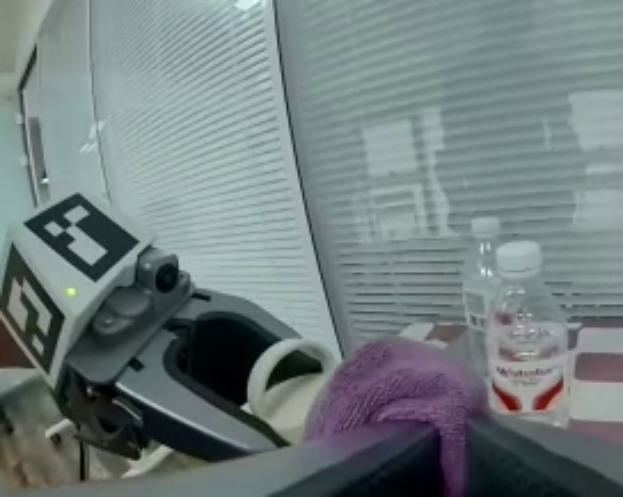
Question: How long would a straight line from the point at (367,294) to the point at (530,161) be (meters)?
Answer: 0.44

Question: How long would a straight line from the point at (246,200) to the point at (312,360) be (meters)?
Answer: 0.73

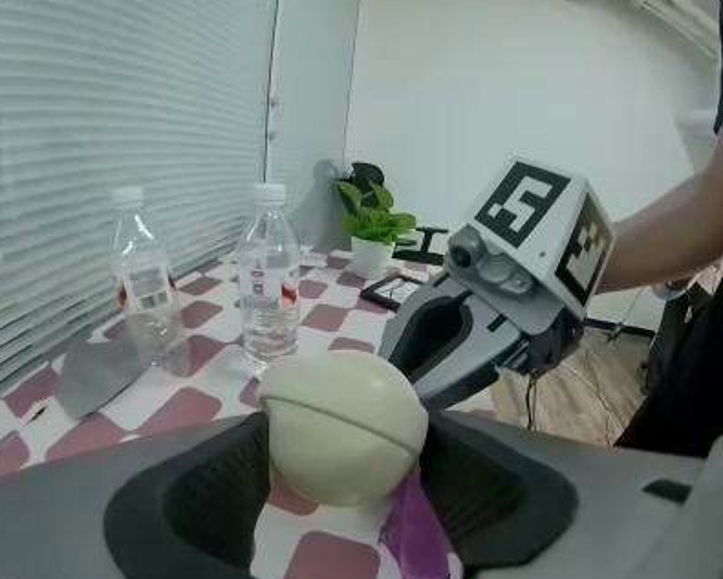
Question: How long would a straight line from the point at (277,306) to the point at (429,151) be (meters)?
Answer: 1.88

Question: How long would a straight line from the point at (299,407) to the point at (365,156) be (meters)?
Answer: 2.02

